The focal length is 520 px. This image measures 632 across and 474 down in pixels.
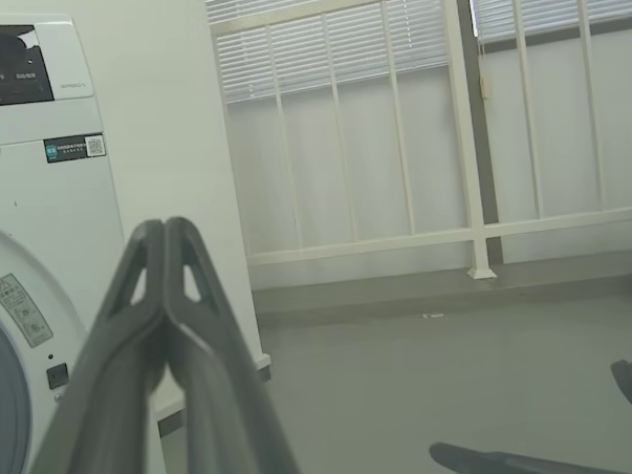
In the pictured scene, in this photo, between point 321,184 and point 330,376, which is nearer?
point 330,376

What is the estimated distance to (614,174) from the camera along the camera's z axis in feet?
6.598

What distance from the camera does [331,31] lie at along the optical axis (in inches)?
71.77

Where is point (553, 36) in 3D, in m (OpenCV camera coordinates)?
(0.781, -0.674, 1.886)

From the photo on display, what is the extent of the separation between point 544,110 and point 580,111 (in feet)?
0.364

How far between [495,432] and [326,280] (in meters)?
1.001

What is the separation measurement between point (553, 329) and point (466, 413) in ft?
1.704

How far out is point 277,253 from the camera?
2037 mm

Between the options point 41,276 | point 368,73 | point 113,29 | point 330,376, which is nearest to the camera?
point 41,276

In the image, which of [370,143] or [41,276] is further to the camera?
[370,143]

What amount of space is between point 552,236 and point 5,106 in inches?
79.03

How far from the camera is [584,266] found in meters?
2.093

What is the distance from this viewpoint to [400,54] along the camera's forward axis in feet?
6.160

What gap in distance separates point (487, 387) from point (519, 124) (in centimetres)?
101.7

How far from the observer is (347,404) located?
1.314 m

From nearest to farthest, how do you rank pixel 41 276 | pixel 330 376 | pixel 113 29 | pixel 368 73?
1. pixel 41 276
2. pixel 113 29
3. pixel 330 376
4. pixel 368 73

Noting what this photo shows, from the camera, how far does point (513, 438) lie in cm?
114.8

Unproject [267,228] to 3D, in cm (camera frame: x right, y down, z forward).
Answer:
(-18.9, -3.2, 201.0)

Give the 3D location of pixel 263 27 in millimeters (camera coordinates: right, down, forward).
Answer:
(-180, -738, 1785)

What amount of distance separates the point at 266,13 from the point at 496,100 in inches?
33.81

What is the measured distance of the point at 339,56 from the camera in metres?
1.853

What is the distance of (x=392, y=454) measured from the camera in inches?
44.29
